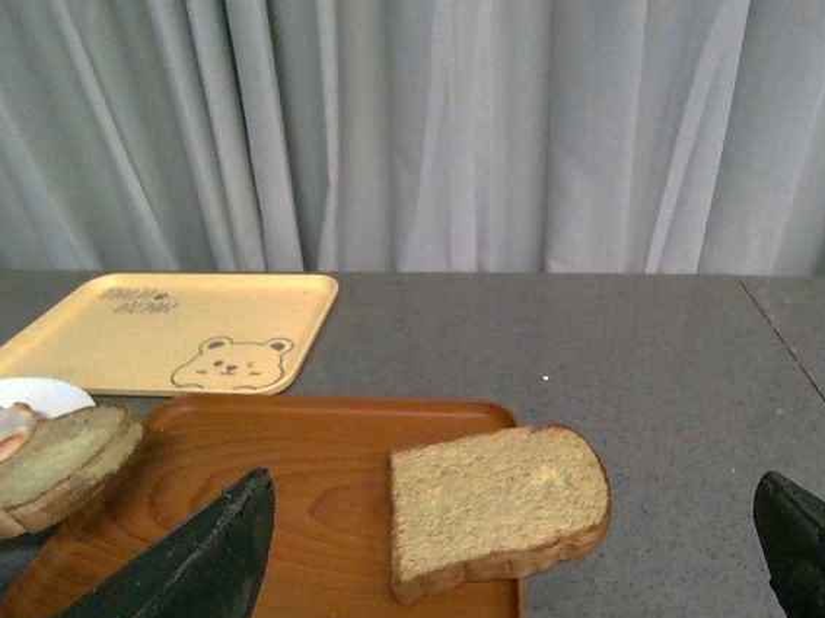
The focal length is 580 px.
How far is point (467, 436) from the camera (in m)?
0.433
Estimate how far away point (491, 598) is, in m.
0.351
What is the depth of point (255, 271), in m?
0.735
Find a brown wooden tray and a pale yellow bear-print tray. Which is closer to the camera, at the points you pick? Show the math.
Brown wooden tray: pixel (308, 497), depth ~ 41.9 cm
Pale yellow bear-print tray: pixel (168, 328), depth ~ 62.3 cm
Compare the depths: 41.9 < 62.3
Closer: brown wooden tray
